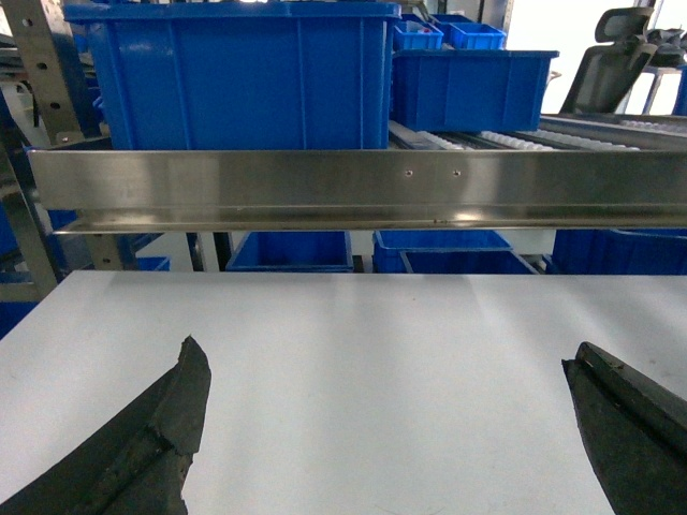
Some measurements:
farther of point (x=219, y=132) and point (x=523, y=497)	Point (x=219, y=132)
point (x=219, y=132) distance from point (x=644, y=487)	519 millimetres
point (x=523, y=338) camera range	506 millimetres
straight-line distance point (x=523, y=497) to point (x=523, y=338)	208 millimetres
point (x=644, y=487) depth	75 millimetres
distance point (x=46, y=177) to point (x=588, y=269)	1011 millimetres
